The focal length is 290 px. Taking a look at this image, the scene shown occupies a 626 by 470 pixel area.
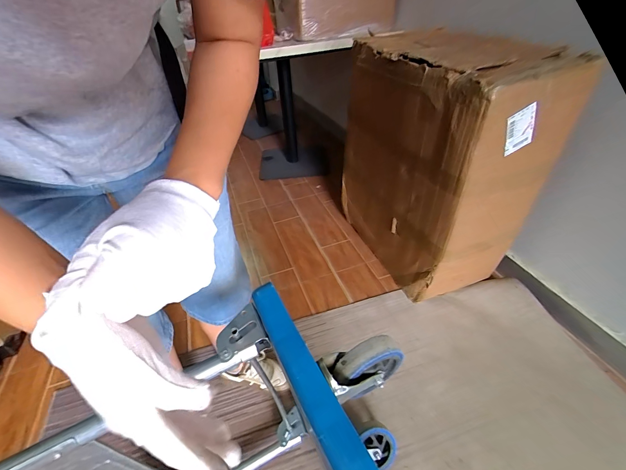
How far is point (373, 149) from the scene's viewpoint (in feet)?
3.311

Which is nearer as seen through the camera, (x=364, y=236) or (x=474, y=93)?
(x=474, y=93)

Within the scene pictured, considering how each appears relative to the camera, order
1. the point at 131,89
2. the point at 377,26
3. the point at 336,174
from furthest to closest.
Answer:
the point at 336,174 > the point at 377,26 > the point at 131,89

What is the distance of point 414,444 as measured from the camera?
2.542ft

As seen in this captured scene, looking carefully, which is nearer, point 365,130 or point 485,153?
point 485,153

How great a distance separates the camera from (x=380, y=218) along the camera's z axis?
42.95 inches

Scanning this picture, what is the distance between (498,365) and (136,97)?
113.6 cm

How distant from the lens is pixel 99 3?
0.152 m

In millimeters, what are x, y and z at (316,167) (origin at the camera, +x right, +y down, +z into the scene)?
(14, -425, 1827)

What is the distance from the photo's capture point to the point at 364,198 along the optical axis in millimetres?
1160

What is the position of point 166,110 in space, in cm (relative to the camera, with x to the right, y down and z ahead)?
(-20.3, -17.1, 39.1)

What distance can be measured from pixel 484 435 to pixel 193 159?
985mm

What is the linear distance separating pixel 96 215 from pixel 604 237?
2.764 feet

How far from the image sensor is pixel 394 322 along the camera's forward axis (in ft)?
3.363

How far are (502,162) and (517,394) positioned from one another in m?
0.670

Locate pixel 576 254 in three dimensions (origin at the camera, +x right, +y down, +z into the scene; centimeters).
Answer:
(60.6, 4.3, 70.6)

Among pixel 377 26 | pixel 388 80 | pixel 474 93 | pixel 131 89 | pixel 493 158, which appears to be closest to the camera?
pixel 131 89

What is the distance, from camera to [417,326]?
3.343 feet

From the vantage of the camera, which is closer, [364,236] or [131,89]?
[131,89]

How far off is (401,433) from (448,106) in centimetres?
82.4

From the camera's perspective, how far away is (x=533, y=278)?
3.454 ft

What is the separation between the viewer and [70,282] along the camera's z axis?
0.167 m

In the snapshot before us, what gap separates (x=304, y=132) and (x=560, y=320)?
1627 millimetres
